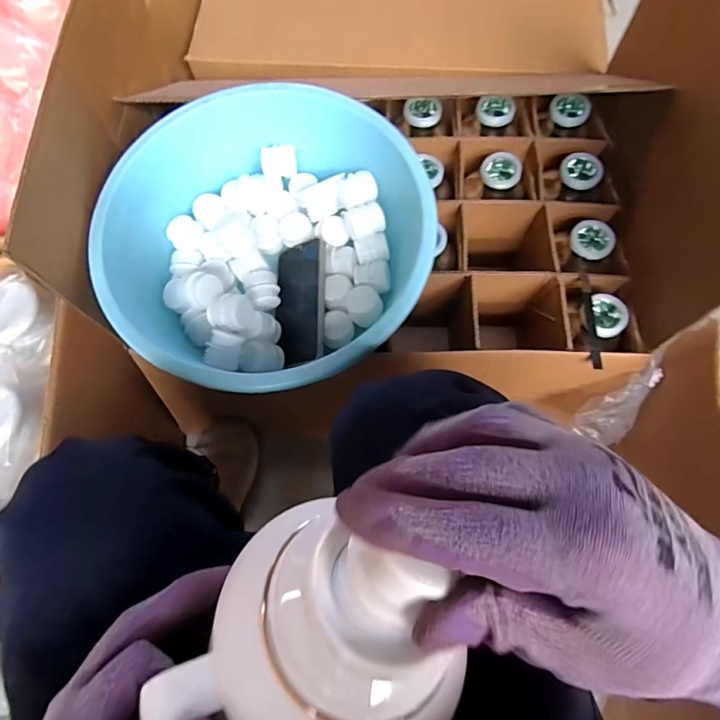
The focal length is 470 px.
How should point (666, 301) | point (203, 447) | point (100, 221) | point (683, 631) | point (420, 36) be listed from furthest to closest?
point (420, 36)
point (203, 447)
point (666, 301)
point (100, 221)
point (683, 631)

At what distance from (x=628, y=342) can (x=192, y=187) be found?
0.62 meters

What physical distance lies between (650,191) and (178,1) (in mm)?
779

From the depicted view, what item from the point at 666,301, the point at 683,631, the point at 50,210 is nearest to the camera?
the point at 683,631

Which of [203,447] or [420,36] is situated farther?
[420,36]

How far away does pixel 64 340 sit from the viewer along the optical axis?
546 mm

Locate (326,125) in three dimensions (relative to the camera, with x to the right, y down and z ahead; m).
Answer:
(-0.041, -0.284, 0.564)

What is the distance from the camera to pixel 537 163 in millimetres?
705

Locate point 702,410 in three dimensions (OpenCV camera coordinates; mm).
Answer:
(393, 58, 534)

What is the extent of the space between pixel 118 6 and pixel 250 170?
24.3cm

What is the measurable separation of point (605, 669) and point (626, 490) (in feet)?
0.19

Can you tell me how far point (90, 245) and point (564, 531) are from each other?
0.53 metres

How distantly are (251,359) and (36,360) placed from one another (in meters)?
0.28

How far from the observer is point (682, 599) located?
0.14 metres

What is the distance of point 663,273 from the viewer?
566 mm

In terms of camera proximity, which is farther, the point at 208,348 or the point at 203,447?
the point at 203,447

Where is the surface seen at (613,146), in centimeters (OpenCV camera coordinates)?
(38.7, -32.5, 70.8)

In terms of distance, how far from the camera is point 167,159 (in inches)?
21.85

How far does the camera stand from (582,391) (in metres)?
0.65

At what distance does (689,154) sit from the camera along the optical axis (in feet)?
1.68

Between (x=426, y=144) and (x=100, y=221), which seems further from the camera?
(x=426, y=144)

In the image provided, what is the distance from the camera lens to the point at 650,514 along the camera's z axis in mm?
151

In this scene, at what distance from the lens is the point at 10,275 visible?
567 millimetres
